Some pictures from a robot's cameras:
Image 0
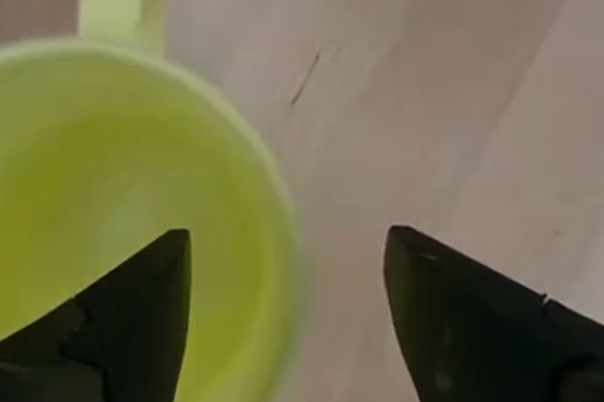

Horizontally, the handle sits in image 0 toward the left.
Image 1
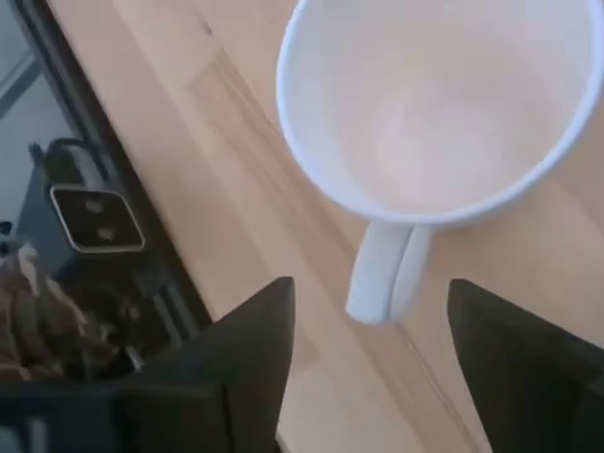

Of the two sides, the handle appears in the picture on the right.
